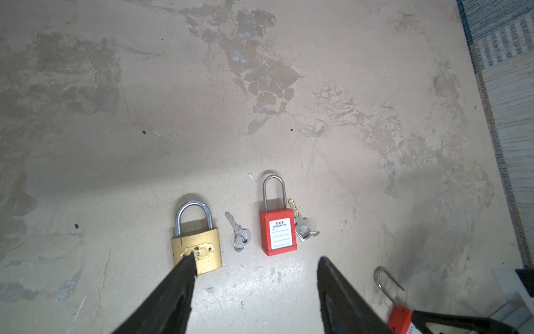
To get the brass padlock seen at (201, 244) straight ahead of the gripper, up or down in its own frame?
down
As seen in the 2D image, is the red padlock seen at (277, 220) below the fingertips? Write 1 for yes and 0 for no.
0
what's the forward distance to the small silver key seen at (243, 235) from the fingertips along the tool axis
10.4 centimeters
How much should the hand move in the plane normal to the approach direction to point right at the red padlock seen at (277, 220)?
right 2.6 centimeters, then down 7.1 centimeters
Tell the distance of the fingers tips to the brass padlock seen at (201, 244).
12.2 centimeters
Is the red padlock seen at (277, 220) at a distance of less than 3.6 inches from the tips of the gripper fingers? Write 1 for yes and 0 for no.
0
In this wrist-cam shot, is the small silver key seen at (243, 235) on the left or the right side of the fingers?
left
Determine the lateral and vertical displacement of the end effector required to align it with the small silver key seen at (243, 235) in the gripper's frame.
left 1.4 centimeters, then down 8.9 centimeters
